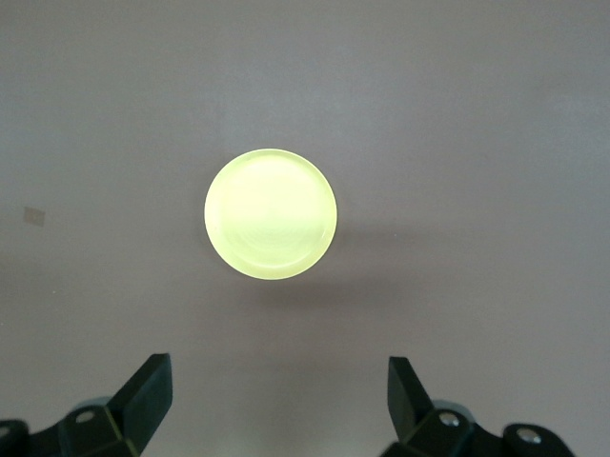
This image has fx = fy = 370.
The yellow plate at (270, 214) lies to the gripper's left.
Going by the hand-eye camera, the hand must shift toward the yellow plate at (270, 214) up.
